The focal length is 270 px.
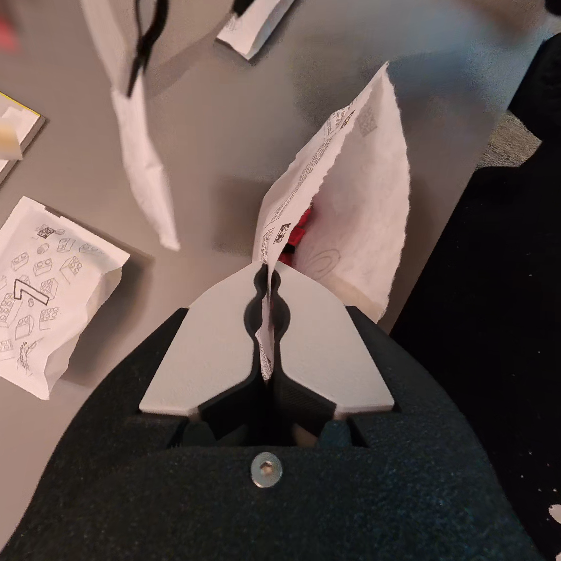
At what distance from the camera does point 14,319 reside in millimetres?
210

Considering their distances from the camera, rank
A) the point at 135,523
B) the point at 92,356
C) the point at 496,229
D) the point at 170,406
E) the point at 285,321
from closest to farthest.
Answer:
1. the point at 135,523
2. the point at 170,406
3. the point at 285,321
4. the point at 92,356
5. the point at 496,229

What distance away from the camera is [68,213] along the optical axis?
0.783ft

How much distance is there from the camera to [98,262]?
0.210 m

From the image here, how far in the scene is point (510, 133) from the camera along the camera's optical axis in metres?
1.092

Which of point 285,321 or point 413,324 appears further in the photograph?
point 413,324

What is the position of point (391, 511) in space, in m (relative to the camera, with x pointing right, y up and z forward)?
(0.018, -0.038, 0.045)

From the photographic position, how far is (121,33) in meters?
0.098

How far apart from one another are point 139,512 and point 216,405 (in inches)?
0.94

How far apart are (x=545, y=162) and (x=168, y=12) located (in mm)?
324

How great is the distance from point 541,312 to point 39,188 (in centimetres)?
42.5

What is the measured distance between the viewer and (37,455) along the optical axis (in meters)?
0.217

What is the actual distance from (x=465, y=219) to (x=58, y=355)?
0.378 metres

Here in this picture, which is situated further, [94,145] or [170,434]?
[94,145]

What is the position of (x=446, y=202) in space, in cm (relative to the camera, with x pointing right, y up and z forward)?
(16.4, 7.7, 27.8)

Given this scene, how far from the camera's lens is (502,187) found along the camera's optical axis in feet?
0.915

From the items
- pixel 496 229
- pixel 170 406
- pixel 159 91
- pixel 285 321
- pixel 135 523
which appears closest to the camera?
pixel 135 523

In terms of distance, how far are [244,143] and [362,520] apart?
28.1 cm

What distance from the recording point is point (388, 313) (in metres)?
0.261

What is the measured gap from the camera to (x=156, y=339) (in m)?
0.082

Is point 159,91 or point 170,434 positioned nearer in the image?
point 170,434

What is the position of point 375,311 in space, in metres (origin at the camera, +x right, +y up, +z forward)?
(0.046, -0.015, 0.135)

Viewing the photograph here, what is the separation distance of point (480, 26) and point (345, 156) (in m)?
0.308
